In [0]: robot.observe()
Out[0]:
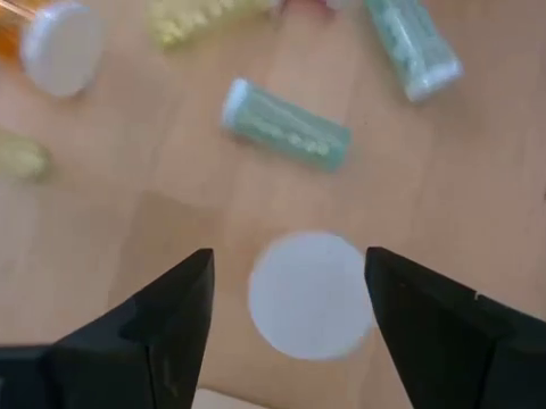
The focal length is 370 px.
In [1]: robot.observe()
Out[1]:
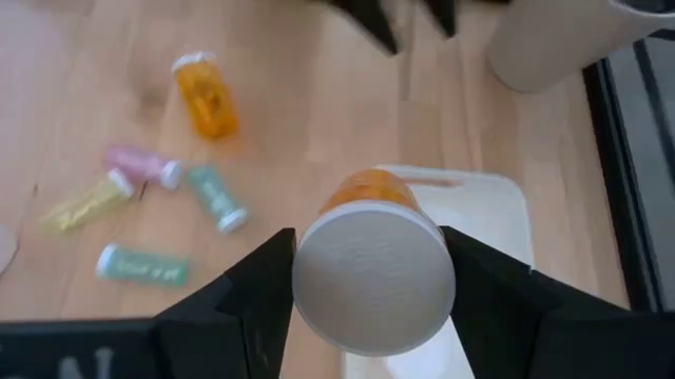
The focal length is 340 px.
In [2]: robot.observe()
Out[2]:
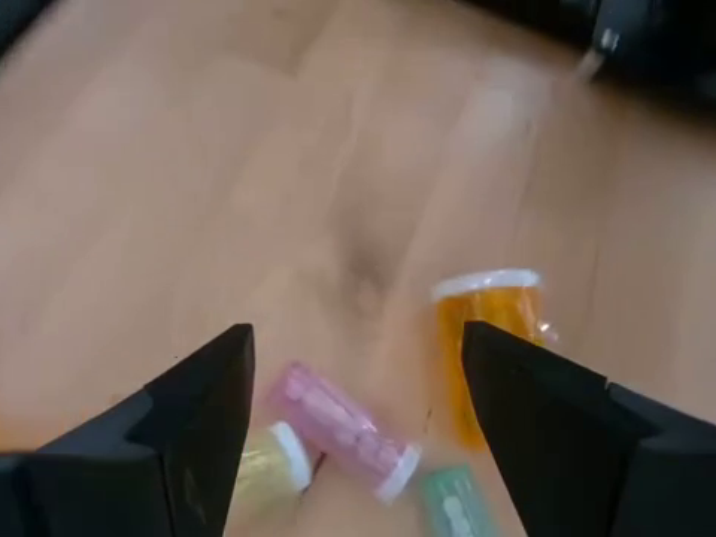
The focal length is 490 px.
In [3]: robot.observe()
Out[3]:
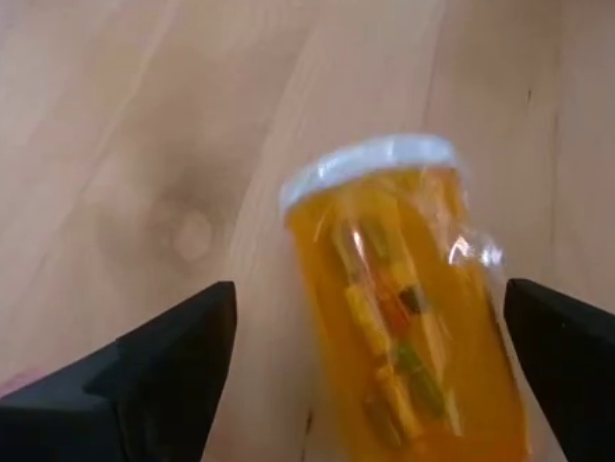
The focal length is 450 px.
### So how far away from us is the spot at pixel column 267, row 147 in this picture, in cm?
14.5 cm

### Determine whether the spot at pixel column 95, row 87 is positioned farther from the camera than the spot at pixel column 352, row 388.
yes

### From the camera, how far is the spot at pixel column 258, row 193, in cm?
13.9 cm

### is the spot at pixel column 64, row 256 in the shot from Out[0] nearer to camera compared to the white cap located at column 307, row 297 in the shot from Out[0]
no

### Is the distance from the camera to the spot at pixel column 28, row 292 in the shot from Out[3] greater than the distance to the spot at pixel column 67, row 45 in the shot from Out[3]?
no

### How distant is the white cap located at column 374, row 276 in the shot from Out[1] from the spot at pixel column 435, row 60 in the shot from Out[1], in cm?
37.3 cm

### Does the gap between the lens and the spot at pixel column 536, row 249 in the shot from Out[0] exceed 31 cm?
no

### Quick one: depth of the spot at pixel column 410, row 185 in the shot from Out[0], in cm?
20.5 cm

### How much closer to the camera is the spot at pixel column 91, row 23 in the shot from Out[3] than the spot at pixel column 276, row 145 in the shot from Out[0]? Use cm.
3.2 cm

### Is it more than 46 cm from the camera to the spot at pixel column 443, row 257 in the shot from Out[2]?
no

